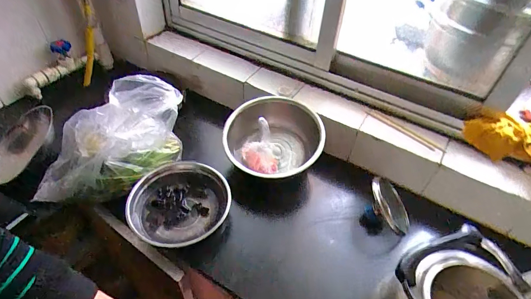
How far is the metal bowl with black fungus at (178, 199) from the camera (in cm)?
73.4
